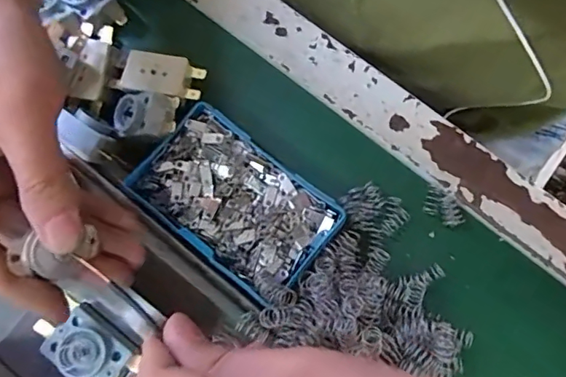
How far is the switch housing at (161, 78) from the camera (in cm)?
30.5
